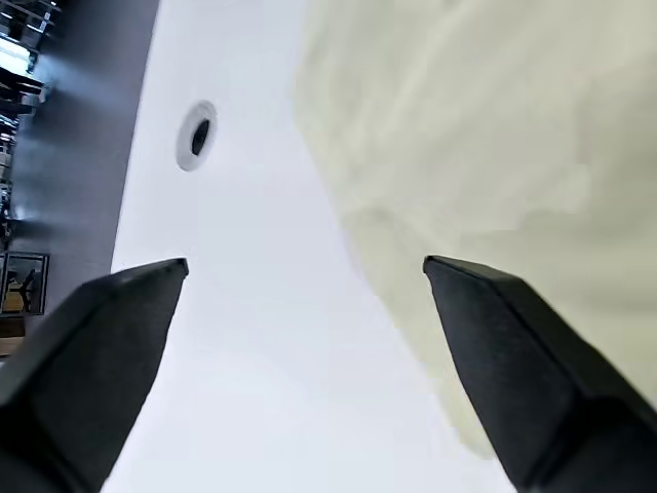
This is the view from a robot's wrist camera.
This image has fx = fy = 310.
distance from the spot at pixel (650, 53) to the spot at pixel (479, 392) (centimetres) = 11.2
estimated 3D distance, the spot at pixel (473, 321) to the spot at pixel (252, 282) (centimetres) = 17.2
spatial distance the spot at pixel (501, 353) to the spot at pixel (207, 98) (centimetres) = 32.9
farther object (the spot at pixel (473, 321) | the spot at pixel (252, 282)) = spot at pixel (252, 282)
